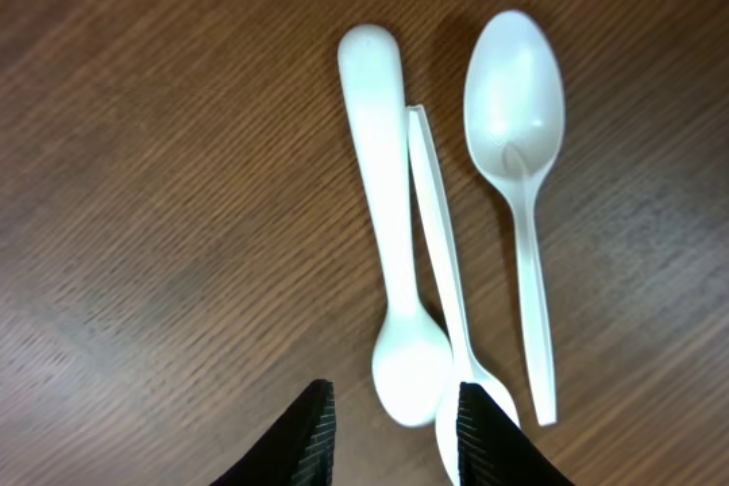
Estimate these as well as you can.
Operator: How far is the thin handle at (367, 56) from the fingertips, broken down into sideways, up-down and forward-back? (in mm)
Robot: 10 left; 67 up; 96 forward
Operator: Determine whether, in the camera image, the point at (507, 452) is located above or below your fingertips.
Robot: below
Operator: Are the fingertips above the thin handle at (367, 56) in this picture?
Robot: no
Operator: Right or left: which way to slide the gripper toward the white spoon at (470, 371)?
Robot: right
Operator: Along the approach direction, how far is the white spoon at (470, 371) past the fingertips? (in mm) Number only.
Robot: 72
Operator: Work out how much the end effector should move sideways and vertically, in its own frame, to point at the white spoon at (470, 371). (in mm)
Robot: 31 right; 54 down
